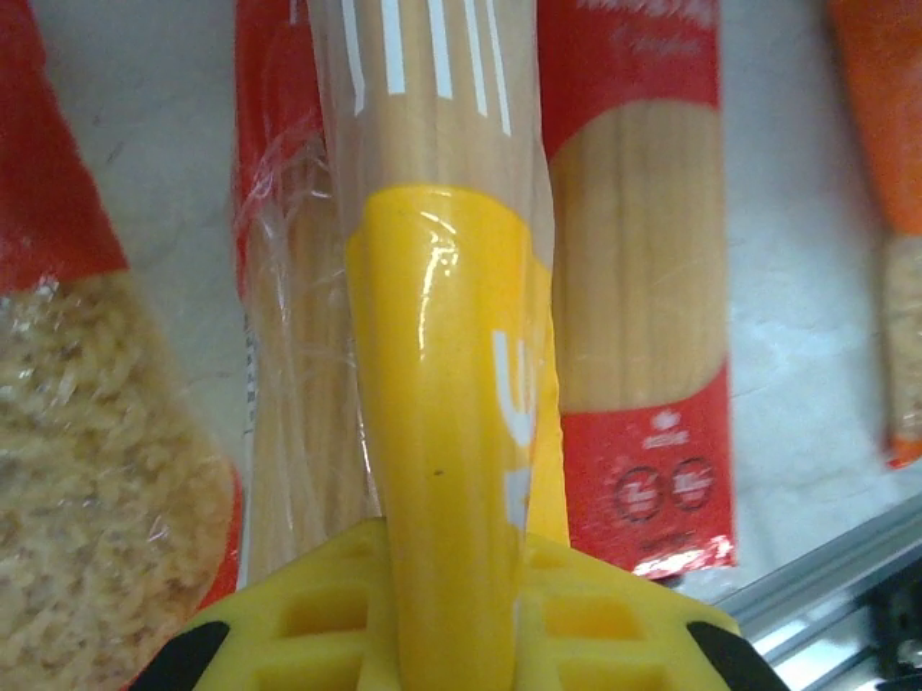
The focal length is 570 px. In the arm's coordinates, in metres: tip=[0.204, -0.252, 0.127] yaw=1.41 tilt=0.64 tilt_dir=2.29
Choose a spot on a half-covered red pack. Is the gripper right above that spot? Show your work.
Half-covered red pack: pixel (628, 65)
Spot straight below the gripper: (321, 461)
Gap right in the image: about 0.100 m
Gap up in the image: about 0.136 m
Image right, in the arm's axes = (cos(yaw), sin(yaw)) = (cos(1.41), sin(1.41)) = (0.160, 0.987)
Image up, in the arm's axes = (-sin(yaw), cos(yaw)) = (-0.987, 0.160)
Move = gap right * image right + gap up * image up = 0.100 * (0.160, 0.987) + 0.136 * (-0.987, 0.160) = (-0.118, 0.120) m
New position = tip + move = (0.204, -0.252) + (-0.118, 0.120) = (0.086, -0.132) m
Length of the move = sqrt((-0.118)^2 + 0.120^2) = 0.168 m
Lined up (within 0.02 m)? 0.168 >= 0.02, so no
